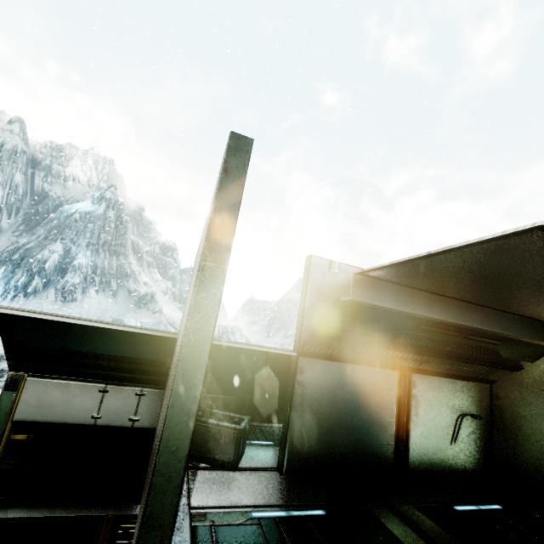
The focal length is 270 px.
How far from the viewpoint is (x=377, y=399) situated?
3.70 meters

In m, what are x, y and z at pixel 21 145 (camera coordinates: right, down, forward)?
(-30.08, -15.17, 32.69)

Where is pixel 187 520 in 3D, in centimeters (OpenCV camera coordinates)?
(-68, 201, 220)

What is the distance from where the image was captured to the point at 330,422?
3.43m

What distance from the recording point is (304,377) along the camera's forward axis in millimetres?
3418

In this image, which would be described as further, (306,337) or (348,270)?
(348,270)

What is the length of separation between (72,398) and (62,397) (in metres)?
0.13

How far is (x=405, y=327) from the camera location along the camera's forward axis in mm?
3145

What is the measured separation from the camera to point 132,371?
4195 mm

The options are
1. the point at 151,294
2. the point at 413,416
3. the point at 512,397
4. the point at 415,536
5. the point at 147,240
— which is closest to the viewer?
the point at 415,536

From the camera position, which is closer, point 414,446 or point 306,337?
point 306,337

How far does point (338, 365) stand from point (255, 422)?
2.25 metres

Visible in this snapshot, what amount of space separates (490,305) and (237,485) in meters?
3.32

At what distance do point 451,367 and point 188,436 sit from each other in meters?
4.01

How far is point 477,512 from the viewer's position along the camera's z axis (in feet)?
10.1

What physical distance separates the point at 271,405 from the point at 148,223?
2038 inches

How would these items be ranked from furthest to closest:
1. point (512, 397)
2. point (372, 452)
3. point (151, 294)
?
point (151, 294) > point (512, 397) > point (372, 452)

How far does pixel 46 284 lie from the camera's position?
24375mm

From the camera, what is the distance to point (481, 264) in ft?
6.19

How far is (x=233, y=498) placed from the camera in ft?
8.42

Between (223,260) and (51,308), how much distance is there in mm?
28863

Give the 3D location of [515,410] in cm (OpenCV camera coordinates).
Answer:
(360, 205, 402)

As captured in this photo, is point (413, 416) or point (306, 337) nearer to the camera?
point (306, 337)
